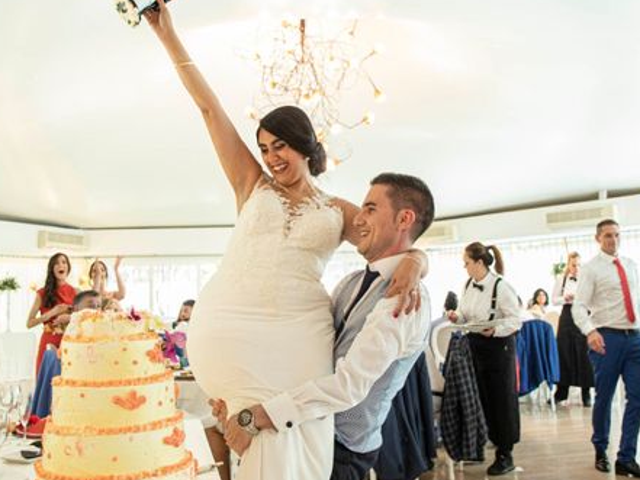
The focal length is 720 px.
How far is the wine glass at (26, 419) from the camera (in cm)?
257.8
